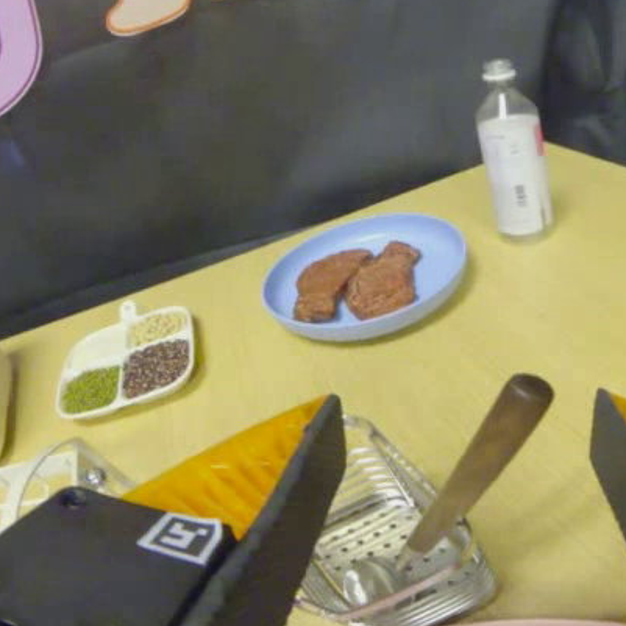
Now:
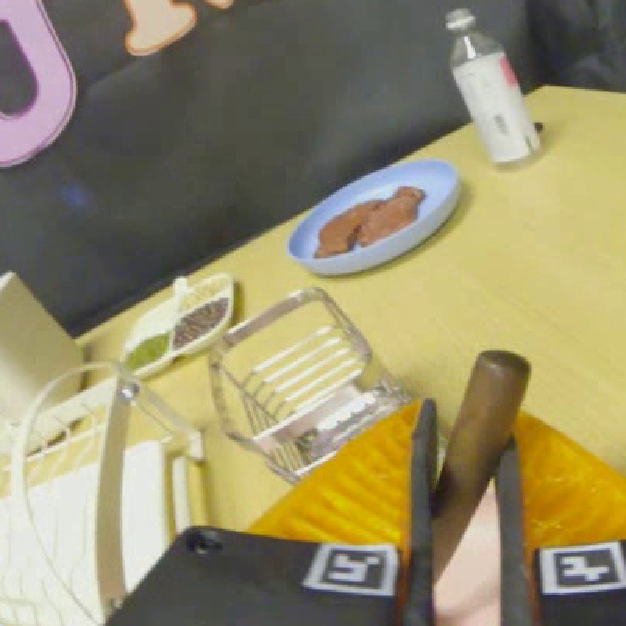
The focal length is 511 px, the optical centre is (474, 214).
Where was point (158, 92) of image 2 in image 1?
[129, 78]
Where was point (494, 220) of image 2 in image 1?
[501, 304]
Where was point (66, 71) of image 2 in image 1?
[34, 36]
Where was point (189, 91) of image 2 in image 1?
[164, 82]
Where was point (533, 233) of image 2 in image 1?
[548, 326]
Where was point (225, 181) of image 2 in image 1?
[185, 192]
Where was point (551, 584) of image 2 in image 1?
on the gripper
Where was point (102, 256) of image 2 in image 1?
[39, 253]
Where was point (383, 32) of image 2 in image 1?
[387, 54]
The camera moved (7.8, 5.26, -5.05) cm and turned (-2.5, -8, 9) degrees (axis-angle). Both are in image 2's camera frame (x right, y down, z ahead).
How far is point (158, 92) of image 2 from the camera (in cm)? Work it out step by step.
Same point in image 1: (129, 78)
Lens distortion: too large to triangulate
Depth by eye ≈ 67.4 cm
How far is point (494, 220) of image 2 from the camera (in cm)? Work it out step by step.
Same point in image 1: (501, 304)
Lens distortion: too large to triangulate
Depth by eye ≈ 49.1 cm
